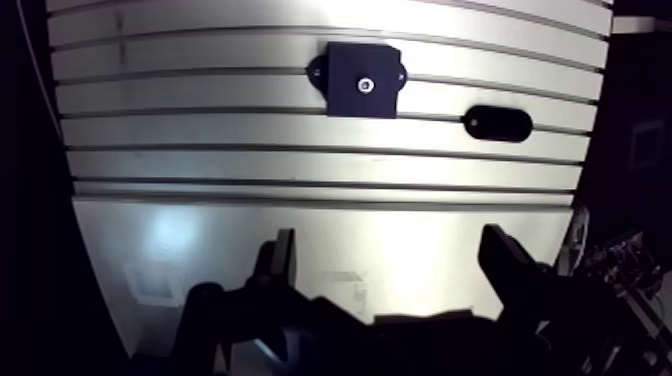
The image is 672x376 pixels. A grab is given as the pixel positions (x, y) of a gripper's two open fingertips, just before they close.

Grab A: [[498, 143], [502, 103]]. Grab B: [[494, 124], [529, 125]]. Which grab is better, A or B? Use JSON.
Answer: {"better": "A", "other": "too_narrow"}

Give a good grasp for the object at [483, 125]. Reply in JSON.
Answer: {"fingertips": [[497, 143], [500, 103]]}

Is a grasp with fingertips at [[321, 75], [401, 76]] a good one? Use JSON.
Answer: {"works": true}

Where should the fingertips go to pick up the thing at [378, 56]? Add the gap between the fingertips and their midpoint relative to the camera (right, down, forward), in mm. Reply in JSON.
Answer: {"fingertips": [[320, 77], [402, 80]], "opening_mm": 90, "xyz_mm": [44, -123, 405]}

